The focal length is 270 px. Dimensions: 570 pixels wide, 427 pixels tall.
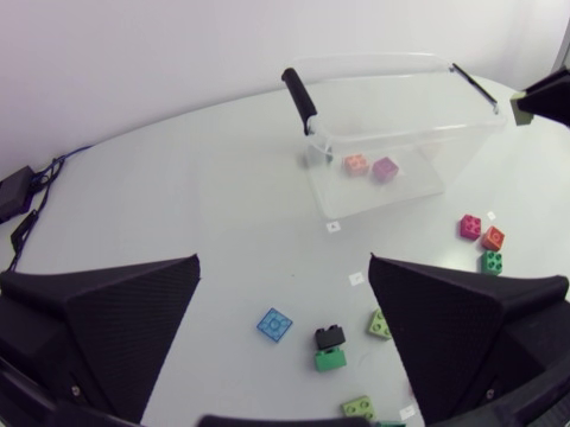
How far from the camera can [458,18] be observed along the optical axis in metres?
0.503

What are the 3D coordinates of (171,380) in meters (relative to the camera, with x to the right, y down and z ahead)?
(-0.144, 0.218, 0.277)

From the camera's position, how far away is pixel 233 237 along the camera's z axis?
0.387 meters

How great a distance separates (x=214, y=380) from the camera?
0.280 metres

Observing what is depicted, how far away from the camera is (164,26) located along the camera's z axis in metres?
0.389

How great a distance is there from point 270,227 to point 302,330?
156mm

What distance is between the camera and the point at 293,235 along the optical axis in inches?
15.16

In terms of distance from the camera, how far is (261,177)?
17.56 inches

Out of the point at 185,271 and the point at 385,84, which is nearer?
the point at 185,271

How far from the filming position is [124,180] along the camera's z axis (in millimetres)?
462

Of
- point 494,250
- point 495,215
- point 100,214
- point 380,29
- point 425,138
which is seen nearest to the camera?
point 425,138

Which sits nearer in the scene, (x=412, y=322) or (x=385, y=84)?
(x=412, y=322)

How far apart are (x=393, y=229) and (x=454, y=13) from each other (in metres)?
0.673

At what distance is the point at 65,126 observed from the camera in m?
0.464

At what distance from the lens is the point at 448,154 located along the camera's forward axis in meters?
0.301

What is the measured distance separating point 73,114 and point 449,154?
74.3 centimetres

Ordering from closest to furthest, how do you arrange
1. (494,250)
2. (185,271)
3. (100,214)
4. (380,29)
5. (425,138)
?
1. (185,271)
2. (425,138)
3. (494,250)
4. (100,214)
5. (380,29)

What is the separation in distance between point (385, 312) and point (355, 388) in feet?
0.820

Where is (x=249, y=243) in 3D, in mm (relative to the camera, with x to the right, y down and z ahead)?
(-50, 44, 381)

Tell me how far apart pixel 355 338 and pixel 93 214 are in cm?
49.4

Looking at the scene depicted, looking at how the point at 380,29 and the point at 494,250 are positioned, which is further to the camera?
the point at 380,29

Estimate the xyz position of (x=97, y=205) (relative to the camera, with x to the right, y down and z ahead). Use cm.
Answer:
(-36.4, -0.8, 43.4)

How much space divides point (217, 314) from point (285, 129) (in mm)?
358
